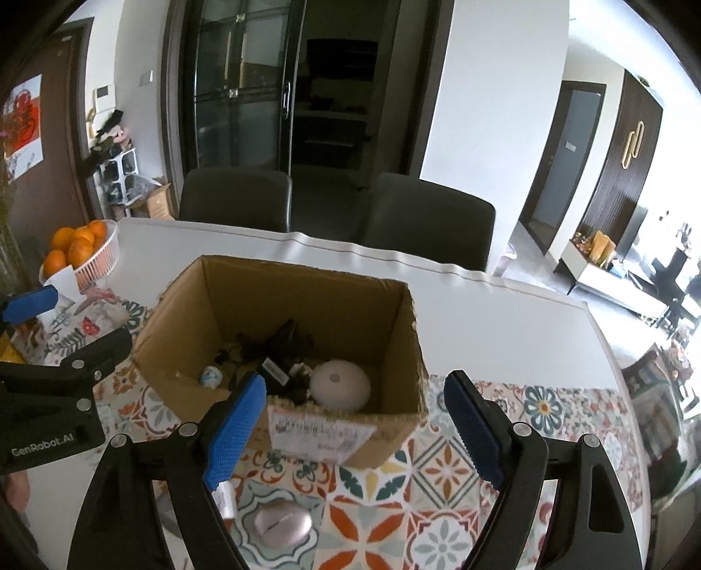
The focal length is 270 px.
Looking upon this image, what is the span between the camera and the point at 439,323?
45.3 cm

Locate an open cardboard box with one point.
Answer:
(394,333)

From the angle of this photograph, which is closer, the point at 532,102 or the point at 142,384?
the point at 142,384

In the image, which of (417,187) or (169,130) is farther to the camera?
(169,130)

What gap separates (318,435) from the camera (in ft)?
0.60

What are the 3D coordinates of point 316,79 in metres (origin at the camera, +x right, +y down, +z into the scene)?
(-0.294, -1.709, 1.542)

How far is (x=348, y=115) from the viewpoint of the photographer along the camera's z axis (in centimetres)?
176.7

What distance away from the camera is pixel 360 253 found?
574mm

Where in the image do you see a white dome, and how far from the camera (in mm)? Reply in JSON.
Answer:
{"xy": [341, 386], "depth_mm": 290}

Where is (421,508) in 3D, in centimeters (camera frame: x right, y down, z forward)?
(7.7, 23.5, 23.4)

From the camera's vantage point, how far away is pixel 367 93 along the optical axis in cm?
158.1

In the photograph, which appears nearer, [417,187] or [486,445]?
[486,445]

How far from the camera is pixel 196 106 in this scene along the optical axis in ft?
3.68

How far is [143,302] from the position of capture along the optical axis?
1.298 ft

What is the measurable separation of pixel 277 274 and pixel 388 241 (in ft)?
1.73

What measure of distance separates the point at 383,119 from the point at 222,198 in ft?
3.57

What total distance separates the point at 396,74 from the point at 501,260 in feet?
4.57

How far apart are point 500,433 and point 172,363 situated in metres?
0.29

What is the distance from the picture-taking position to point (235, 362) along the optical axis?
12.99 inches
